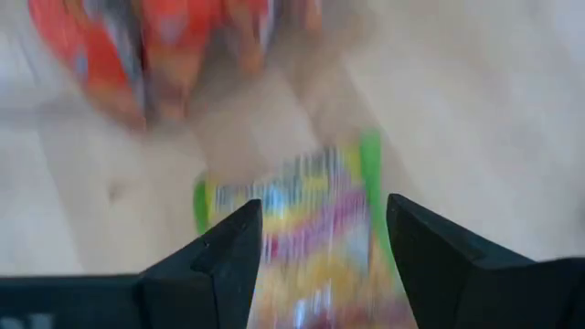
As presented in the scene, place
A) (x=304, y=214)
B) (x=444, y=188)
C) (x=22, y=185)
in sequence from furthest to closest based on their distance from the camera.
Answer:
(x=22, y=185)
(x=444, y=188)
(x=304, y=214)

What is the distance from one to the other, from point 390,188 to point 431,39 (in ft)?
0.394

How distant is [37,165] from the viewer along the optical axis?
265 millimetres

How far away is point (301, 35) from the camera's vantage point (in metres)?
0.247

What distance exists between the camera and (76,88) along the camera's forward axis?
27.9 centimetres

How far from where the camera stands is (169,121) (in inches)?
9.94

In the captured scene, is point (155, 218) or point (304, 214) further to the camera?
point (155, 218)

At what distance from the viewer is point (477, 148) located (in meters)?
0.204

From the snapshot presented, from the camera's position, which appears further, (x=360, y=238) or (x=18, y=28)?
(x=18, y=28)

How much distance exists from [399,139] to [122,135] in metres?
0.231

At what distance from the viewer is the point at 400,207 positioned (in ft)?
0.308

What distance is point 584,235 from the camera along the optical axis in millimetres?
183

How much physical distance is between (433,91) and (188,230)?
0.695 ft

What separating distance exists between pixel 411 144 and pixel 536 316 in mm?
175

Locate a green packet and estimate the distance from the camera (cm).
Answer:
(302,233), 16.3 cm

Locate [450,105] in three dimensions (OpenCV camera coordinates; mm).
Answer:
(114, -42, 213)

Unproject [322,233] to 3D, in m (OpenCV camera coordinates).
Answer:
(0.017, 0.038, 0.163)

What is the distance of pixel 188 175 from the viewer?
23.8 cm
